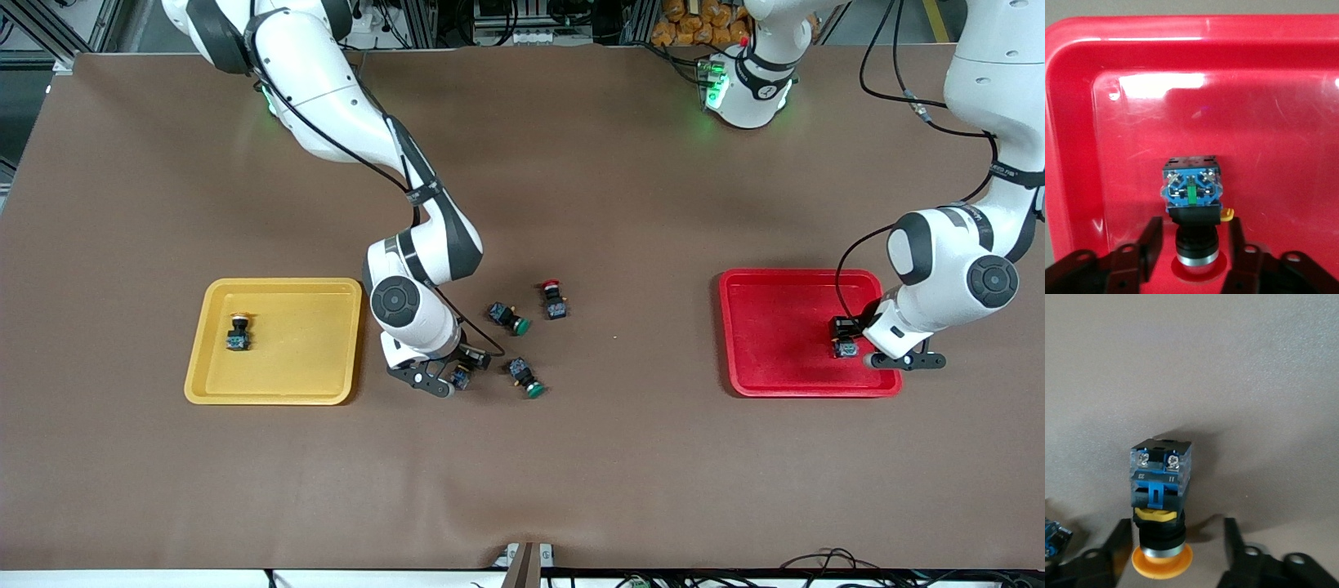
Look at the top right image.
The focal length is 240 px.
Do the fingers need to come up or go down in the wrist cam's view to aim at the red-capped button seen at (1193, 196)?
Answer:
up
